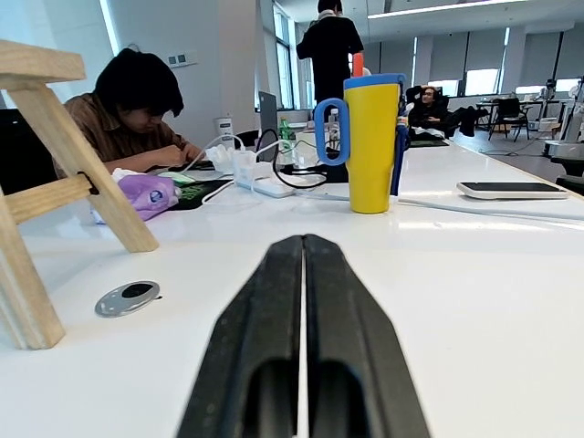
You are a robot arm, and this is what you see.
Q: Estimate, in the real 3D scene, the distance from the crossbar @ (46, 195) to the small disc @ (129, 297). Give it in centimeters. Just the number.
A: 12.5
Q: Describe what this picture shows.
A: A dark two-fingered gripper points across a white table holding a tall cup, a phone, cables and part of a wooden frame, with people in a bright office behind it.
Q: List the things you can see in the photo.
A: There is a yellow tumbler with a blue handle, a phone, a wooden frame, a small round metallic disc, a purple packet, cables, a white table, chairs and several people.
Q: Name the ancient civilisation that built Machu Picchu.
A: The Inca
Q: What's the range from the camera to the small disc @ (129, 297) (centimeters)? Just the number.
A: 28.4
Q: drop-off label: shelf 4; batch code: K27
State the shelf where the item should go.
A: It should go on shelf 4.
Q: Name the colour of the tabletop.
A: White
